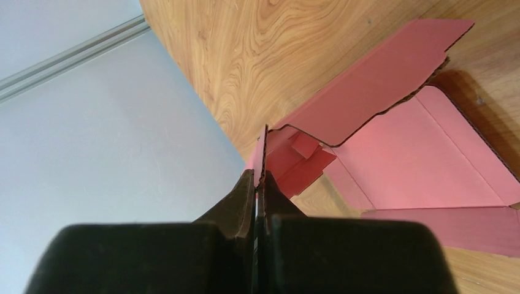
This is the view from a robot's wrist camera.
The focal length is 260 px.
- forward distance from the gripper tips along the gripper's pointing direction to the half-open paper box at [379, 133] (centimetres): 3.9
- the half-open paper box at [379, 133] left/right from fingers (centimetres; count left as positive): -8.9
